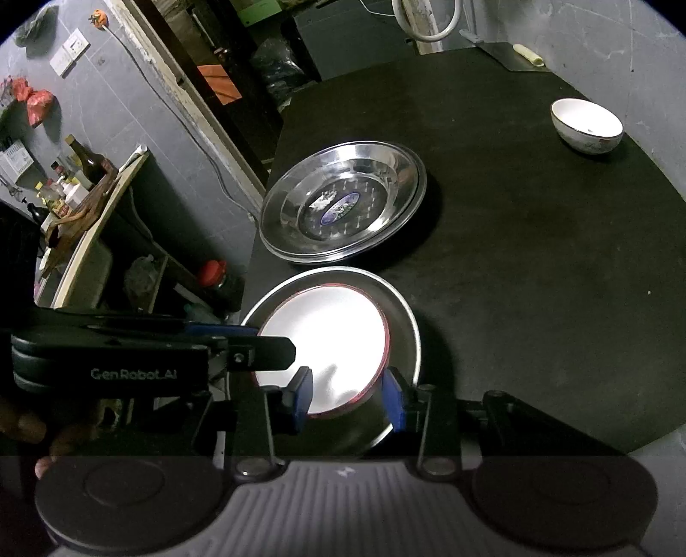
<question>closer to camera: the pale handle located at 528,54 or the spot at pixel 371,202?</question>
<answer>the spot at pixel 371,202</answer>
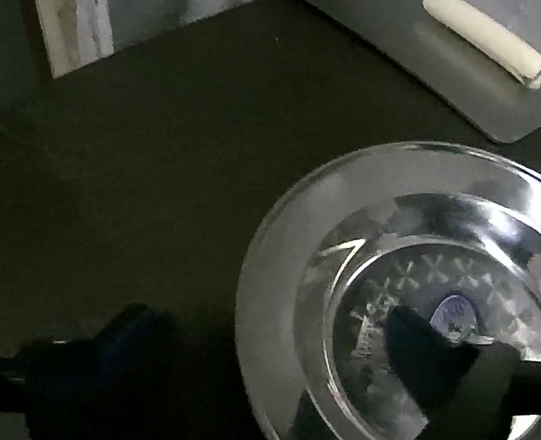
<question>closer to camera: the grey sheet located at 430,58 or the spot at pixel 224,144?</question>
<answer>the spot at pixel 224,144</answer>
